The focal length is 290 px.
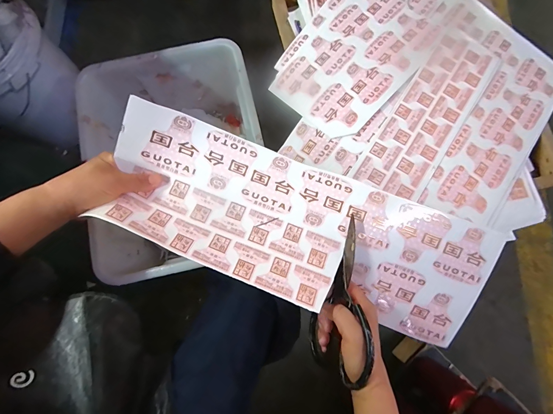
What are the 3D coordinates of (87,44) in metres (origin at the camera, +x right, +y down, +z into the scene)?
(-0.759, -0.653, 1.182)

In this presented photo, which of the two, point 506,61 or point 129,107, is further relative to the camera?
point 506,61

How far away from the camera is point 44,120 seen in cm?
90.5

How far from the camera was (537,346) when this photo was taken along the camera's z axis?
0.870 m

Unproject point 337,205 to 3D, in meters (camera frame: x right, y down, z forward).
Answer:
(0.083, -0.001, 0.400)

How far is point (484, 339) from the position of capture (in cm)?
87.6

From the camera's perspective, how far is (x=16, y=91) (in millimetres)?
748

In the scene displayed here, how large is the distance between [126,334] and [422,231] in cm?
48.9

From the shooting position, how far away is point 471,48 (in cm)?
52.4

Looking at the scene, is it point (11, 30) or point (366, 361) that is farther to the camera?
point (11, 30)

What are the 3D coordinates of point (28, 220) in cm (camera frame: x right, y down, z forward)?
(-26.2, 1.4, 31.1)

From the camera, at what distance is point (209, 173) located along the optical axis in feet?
1.314

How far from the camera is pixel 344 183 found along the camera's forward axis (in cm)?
40.2

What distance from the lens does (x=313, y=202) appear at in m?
0.402

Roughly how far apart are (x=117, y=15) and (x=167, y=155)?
1160mm

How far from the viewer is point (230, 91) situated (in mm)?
991

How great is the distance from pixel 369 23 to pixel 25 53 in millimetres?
795

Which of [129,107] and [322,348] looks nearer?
[129,107]

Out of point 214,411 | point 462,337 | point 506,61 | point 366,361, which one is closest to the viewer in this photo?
point 366,361

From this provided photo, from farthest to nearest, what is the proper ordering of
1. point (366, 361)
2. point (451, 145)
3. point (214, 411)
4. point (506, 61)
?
point (506, 61)
point (451, 145)
point (214, 411)
point (366, 361)

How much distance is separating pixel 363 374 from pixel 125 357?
13.61 inches

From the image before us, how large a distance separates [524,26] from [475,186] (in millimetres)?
1152

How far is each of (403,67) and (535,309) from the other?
89.0 centimetres
